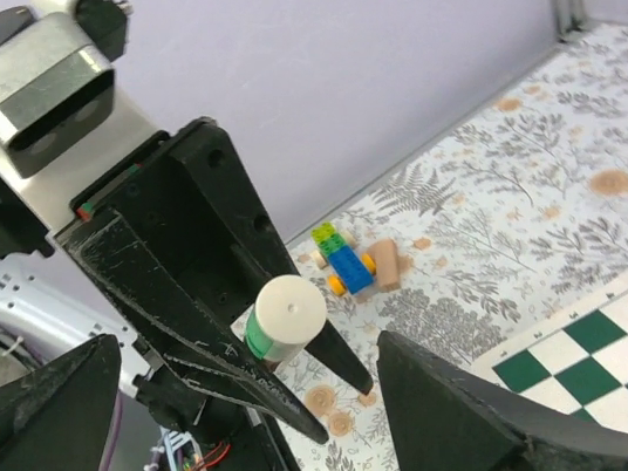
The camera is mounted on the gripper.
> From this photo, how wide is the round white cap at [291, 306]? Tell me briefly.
Something like 23 mm.
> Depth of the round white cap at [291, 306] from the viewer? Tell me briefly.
About 166 mm.
